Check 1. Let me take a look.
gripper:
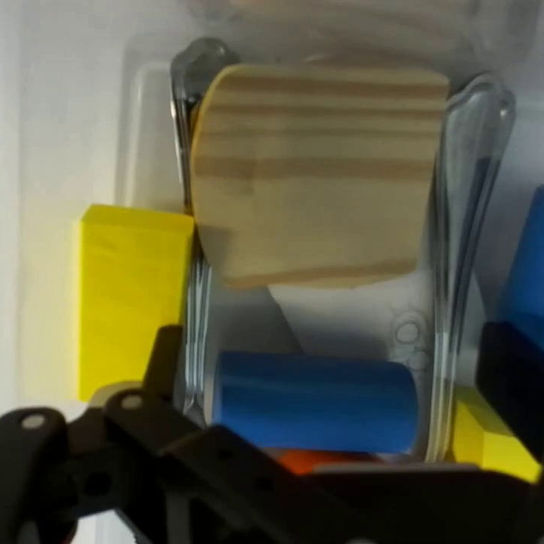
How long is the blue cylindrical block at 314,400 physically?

2.4 inches

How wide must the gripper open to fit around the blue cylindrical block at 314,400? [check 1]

1.1 inches

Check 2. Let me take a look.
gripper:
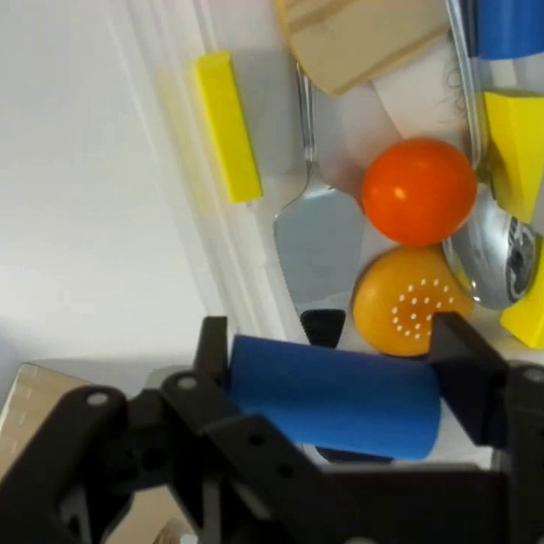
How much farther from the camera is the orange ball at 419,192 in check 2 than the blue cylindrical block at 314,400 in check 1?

3.9 inches

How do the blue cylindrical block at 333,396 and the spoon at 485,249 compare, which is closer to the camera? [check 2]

the blue cylindrical block

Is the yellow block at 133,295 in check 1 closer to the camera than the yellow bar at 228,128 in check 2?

yes

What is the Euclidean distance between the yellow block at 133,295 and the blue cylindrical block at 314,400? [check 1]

2.5 inches

